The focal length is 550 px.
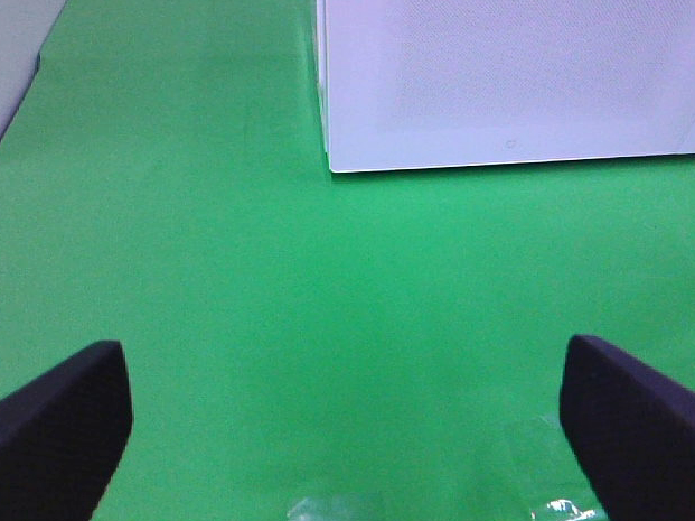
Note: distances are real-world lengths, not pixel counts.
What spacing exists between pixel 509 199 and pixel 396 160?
0.377 feet

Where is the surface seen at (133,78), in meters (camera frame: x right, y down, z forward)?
(-0.262, -0.223, 0.674)

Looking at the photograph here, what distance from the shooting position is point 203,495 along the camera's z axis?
353 mm

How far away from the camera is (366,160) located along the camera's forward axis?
1.736ft

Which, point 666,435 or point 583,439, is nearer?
point 666,435

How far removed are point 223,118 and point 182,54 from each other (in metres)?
0.16

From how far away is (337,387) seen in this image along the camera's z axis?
403 mm

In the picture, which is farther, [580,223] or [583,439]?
[580,223]

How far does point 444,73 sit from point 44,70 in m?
0.52

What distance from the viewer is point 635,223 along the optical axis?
0.51 metres

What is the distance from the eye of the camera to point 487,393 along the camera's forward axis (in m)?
0.40

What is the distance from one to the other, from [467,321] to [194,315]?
0.22 meters

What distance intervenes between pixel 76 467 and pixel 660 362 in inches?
16.66

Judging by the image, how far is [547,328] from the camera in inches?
17.16

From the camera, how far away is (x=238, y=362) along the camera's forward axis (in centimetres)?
41.6

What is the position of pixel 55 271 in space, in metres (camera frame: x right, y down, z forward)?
(-0.248, 0.009, 0.473)

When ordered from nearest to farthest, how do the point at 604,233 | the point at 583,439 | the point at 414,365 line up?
the point at 583,439 < the point at 414,365 < the point at 604,233

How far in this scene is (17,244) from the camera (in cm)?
49.4

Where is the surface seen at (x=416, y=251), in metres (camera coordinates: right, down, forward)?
(0.062, -0.008, 0.489)

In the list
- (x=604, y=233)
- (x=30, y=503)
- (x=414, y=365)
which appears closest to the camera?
(x=30, y=503)

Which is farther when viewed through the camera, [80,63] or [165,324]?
[80,63]

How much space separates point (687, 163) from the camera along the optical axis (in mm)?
562

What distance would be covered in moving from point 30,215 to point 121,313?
0.16 meters
